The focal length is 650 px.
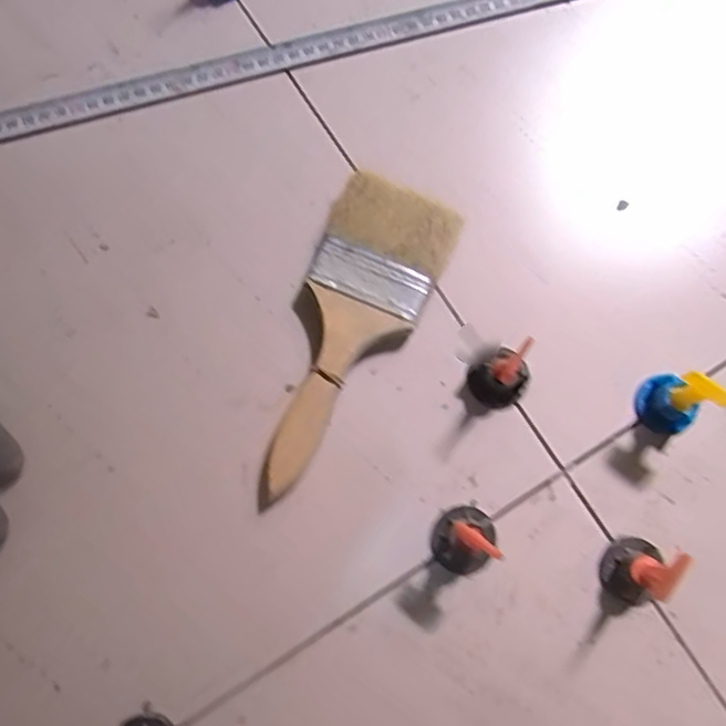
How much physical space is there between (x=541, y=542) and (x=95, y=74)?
0.385m

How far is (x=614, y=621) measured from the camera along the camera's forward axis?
33.2 centimetres

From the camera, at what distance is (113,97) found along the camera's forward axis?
40.1cm

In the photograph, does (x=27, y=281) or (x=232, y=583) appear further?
(x=27, y=281)

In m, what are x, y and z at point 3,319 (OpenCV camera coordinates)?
(-0.204, -0.025, 0.368)

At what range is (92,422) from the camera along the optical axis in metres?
0.356

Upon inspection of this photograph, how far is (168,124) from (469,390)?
0.246 m

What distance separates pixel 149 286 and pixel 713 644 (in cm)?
35.9

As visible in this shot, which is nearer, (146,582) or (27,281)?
(146,582)

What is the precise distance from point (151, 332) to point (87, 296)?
43 millimetres

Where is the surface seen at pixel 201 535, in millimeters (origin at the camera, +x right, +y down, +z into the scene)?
(-86, 91, 344)

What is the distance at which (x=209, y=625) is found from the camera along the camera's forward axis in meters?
0.333

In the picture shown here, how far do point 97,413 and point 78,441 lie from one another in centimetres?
1.8

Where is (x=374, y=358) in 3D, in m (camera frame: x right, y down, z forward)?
(0.007, -0.003, 0.363)

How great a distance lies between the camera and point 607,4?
42.6cm

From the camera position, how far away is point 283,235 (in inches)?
15.17

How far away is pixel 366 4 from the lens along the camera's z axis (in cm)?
42.1

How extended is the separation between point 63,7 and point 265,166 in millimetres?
171

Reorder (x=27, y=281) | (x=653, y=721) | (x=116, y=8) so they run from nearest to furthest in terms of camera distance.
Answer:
(x=653, y=721) < (x=27, y=281) < (x=116, y=8)

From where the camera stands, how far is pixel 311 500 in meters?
0.348

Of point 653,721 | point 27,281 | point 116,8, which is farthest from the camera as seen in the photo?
point 116,8

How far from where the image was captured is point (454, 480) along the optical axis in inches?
13.83

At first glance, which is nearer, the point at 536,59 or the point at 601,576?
the point at 601,576
